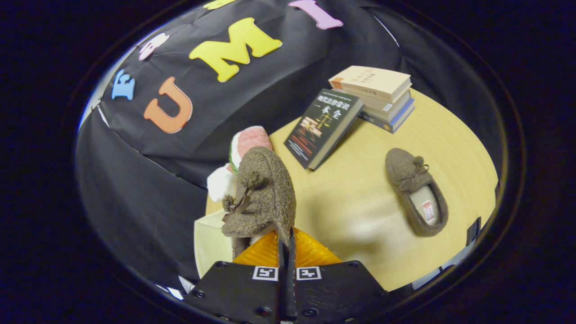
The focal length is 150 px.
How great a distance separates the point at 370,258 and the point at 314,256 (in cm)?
23.9

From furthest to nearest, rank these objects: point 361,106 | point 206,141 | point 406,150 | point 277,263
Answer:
point 206,141 > point 361,106 > point 406,150 > point 277,263

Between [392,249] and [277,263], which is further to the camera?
[392,249]

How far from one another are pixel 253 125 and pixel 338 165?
1.634 feet

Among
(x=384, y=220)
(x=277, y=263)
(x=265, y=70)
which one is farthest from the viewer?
(x=265, y=70)

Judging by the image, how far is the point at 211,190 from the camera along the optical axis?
1.608 feet

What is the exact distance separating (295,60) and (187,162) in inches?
36.08

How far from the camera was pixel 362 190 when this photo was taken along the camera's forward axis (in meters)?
0.316

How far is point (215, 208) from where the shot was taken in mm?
589

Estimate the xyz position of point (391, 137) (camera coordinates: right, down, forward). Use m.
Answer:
(0.288, -0.090, 0.340)

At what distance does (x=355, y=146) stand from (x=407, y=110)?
23.7 cm

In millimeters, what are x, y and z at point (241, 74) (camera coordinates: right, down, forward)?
(-227, -464, 494)

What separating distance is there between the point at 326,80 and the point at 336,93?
28.5 centimetres

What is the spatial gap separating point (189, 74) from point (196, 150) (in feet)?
1.670

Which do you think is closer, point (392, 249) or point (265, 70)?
point (392, 249)

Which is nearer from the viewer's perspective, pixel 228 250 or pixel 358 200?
pixel 358 200

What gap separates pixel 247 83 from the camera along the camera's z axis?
1.748 ft

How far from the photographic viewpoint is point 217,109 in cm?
59.2

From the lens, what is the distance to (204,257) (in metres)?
0.275

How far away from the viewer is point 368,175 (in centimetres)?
32.6

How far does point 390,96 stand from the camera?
0.888 feet

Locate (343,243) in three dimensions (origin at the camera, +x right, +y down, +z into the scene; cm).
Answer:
(11.4, 20.1, 26.1)

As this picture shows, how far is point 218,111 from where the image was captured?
0.602m
